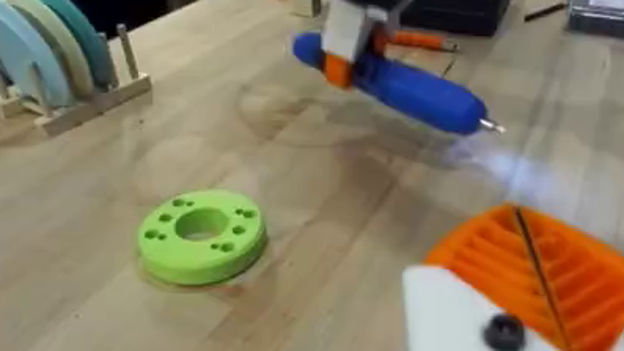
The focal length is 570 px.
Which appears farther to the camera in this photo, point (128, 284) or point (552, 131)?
point (552, 131)

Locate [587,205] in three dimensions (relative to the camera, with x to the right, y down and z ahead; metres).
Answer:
(0.230, 0.025, 0.456)

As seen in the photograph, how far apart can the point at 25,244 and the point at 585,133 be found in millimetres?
504

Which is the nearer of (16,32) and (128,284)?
(128,284)

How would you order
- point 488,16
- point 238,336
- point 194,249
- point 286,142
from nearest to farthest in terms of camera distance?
point 238,336, point 194,249, point 286,142, point 488,16

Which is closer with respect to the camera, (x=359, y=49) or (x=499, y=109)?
(x=359, y=49)

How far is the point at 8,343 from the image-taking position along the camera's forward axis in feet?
1.22

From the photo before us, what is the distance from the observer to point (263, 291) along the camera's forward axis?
1.295 feet

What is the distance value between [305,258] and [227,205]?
0.07 meters

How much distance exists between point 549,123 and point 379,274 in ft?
0.94

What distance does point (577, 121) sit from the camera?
0.57 metres

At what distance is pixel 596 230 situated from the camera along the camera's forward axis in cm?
42.8

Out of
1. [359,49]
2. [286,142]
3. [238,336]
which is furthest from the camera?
[286,142]

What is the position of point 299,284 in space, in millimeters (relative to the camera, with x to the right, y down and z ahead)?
(-8, 75, 398)

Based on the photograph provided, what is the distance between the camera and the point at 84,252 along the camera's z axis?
0.44m

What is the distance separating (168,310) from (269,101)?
297 millimetres

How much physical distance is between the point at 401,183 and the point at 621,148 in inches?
8.87

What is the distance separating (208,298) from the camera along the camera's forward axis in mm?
394

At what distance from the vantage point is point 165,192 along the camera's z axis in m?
0.50

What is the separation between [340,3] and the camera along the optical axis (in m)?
0.49

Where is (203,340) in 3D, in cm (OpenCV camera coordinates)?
(-6.7, 10.3, 36.3)

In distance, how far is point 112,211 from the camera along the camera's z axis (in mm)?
477

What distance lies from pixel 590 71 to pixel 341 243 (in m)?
0.43
